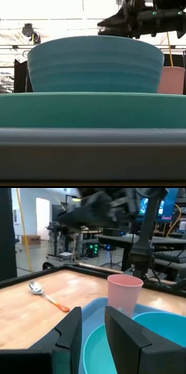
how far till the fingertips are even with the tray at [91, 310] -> 297 mm.
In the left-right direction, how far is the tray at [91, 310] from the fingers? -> Right: 30 mm.
